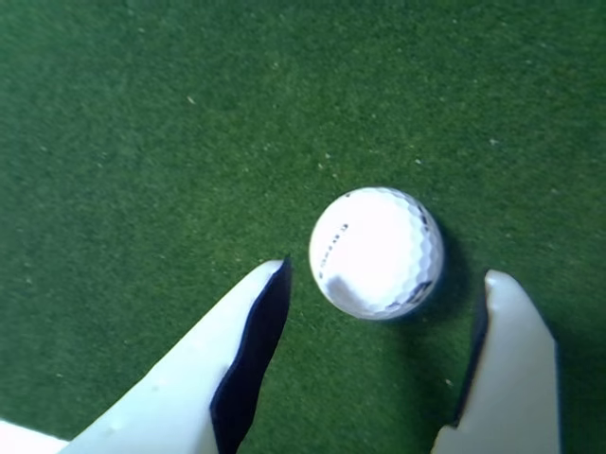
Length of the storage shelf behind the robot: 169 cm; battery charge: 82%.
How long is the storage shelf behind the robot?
169 cm
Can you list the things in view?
Golf ball, green surface, gripper fingers
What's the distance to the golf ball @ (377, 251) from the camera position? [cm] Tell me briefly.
The golf ball @ (377, 251) sits about 11 cm away.
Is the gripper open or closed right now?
Open
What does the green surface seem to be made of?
Artificial turf or felt-like carpet
